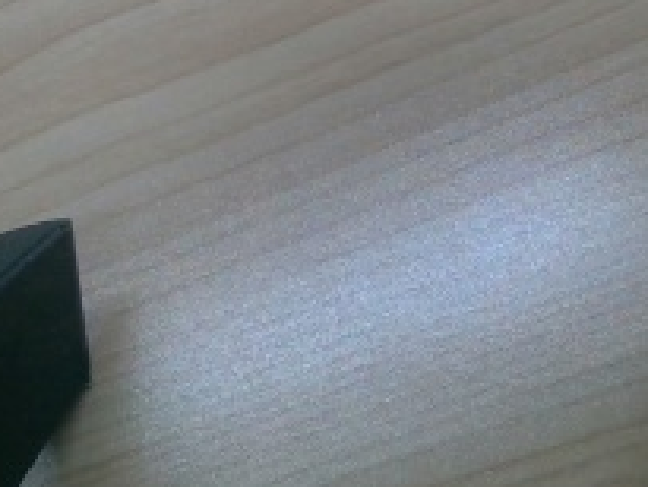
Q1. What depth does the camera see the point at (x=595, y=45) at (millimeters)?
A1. 124 mm

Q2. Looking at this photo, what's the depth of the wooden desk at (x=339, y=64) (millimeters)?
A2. 123 mm

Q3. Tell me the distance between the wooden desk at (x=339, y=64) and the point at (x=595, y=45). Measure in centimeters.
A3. 4.8 cm

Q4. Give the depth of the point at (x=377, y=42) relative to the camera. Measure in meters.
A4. 0.125 m

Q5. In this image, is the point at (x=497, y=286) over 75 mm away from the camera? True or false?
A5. true

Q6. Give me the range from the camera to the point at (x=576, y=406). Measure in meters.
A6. 0.099 m

